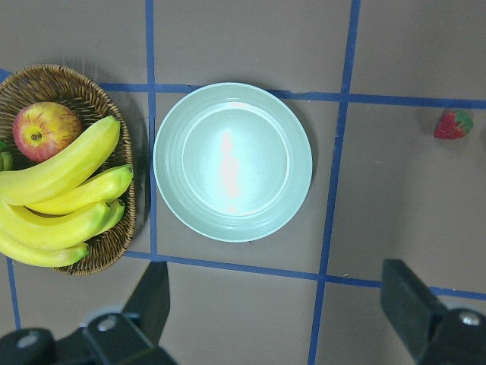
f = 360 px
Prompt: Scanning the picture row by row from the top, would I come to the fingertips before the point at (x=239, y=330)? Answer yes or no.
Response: Yes.

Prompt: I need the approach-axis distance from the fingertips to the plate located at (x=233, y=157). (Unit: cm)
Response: About 29.4 centimeters.

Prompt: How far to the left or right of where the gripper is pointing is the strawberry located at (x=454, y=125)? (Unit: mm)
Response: Right by 202 millimeters.

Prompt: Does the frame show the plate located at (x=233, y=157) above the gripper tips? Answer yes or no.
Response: Yes.

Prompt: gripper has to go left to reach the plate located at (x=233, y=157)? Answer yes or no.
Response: Yes.

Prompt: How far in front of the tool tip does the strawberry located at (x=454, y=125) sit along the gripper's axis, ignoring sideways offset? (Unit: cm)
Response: About 23.8 centimeters.

